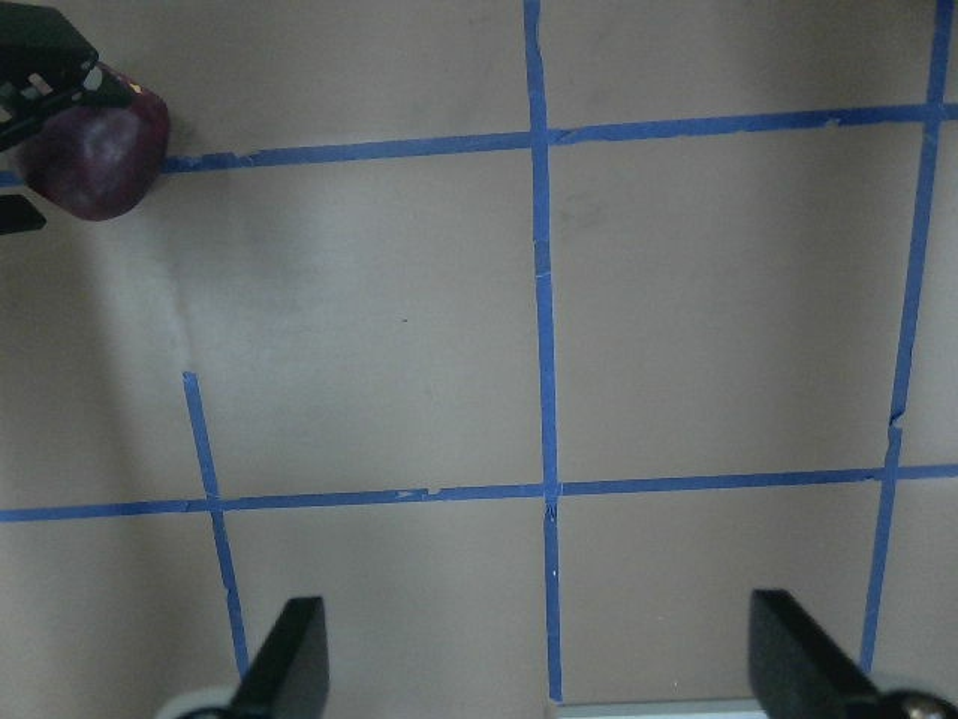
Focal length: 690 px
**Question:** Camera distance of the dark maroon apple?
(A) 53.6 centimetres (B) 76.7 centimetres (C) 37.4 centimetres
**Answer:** C

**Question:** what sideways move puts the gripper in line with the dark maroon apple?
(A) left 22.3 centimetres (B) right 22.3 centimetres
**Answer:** A

